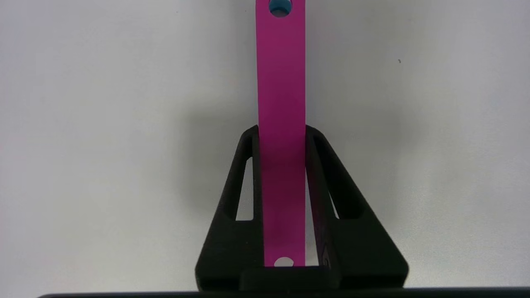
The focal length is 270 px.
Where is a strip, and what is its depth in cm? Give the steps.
Location: (280, 82)
Opposite edges: (259, 133), (305, 133)
Span in pixels = 305 - 259 = 46 px
Real span ≈ 1.9 cm
Distance = focal length × real span / span in pixels = 270 × 1.9 / 46 = 11.2 cm
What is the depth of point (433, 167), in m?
0.122
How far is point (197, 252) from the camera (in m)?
0.143
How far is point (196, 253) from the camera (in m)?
0.143
